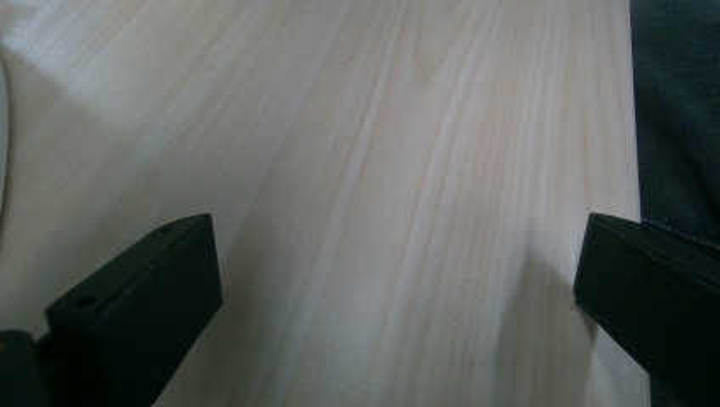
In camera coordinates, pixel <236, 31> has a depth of 14.5 centimeters.
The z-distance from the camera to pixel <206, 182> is 11.4 centimeters.
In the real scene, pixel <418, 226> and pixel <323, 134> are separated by 4.4 centimeters, point to point.
